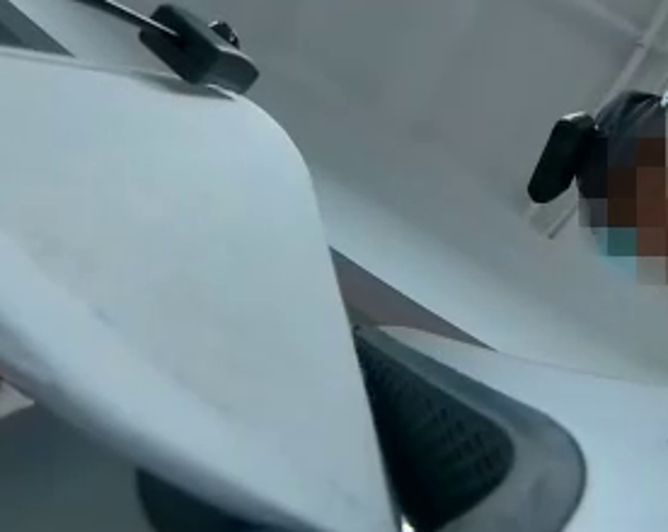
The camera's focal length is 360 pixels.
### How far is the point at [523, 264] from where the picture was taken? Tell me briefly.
Roughly 2.00m from the viewpoint.

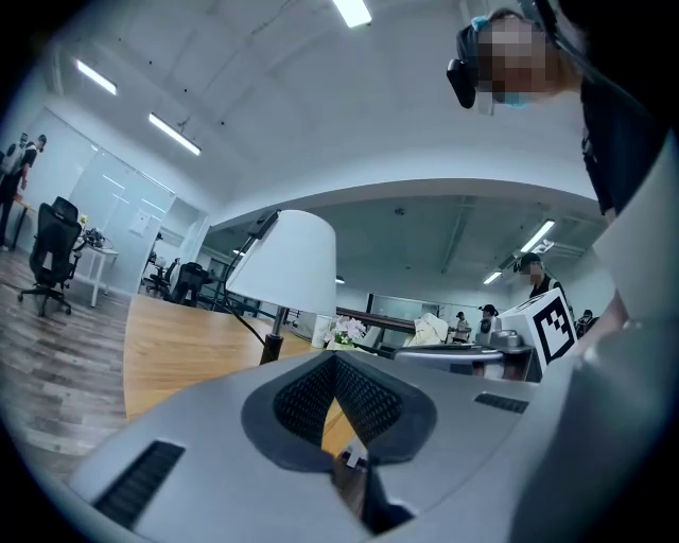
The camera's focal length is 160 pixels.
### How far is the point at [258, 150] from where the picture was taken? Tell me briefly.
Roughly 2.56m from the viewpoint.

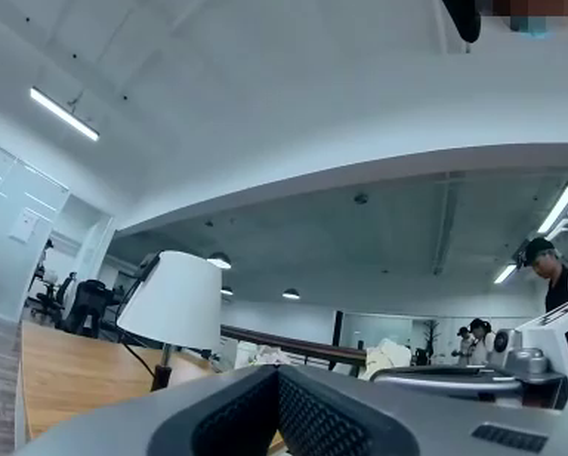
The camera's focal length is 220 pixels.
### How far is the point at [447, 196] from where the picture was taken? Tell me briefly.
Roughly 2.85m from the viewpoint.

